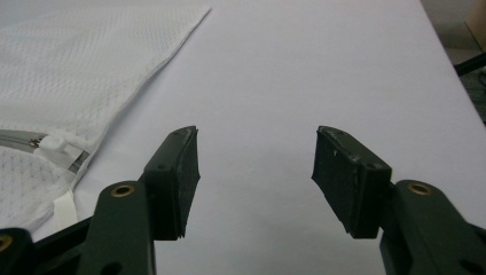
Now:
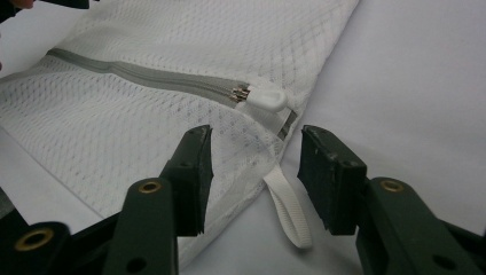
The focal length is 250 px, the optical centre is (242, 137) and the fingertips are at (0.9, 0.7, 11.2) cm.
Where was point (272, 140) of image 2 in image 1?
[63, 172]
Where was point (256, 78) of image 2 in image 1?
[54, 130]
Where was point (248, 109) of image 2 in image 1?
[43, 152]
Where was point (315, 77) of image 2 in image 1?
[106, 126]
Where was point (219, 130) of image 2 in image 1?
[19, 171]
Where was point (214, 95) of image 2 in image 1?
[18, 145]
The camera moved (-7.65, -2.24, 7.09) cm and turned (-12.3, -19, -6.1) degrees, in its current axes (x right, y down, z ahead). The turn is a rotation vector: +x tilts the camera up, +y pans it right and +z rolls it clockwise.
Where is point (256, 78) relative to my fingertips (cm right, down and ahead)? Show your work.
In image 1: (54, 130)
Lens distortion: small
Corrected for the turn = (54, 130) rotated by (12.3, 19, 6.1) degrees = (161, 67)
Parallax in x = 161 - 256 = -95 px
Pixels from centre = 161 - 242 = -81 px
Depth = (focal length * move right - pixels from centre * move ahead) / parallax = (250 * (-7.65) - (-81) * 7.09) / (-95) = (-1912.5 - (-574.29)) / (-95) = -1338.21 / (-95) = 14.1 cm
Right of the camera = (x - centre x) * depth / focal length = (256 - 242) * 14.1 / 250 = 0.8 cm
Down from the camera = (y - centre y) * depth / focal length = (78 - 137) * 14.1 / 250 = -3.3 cm
Offset = (right, down, depth) - fingertips = (0.8, -3.3, 14.1) - (0.9, 0.7, 11.2) = (-0.1, -4.0, 2.9) cm
Between the fingers? no
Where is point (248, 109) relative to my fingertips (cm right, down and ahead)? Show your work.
In image 1: (43, 152)
Lens distortion: small
Corrected for the turn = (43, 152) rotated by (12.3, 19, 6.1) degrees = (154, 86)
Parallax in x = 154 - 248 = -94 px
Pixels from centre = 154 - 242 = -88 px
Depth = (focal length * move right - pixels from centre * move ahead) / parallax = (250 * (-7.65) - (-88) * 7.09) / (-94) = (-1912.5 - (-623.92)) / (-94) = -1288.58 / (-94) = 13.7 cm
Right of the camera = (x - centre x) * depth / focal length = (248 - 242) * 13.7 / 250 = 0.3 cm
Down from the camera = (y - centre y) * depth / focal length = (109 - 137) * 13.7 / 250 = -1.5 cm
Offset = (right, down, depth) - fingertips = (0.3, -1.5, 13.7) - (0.9, 0.7, 11.2) = (-0.6, -2.2, 2.5) cm
Between the fingers? no
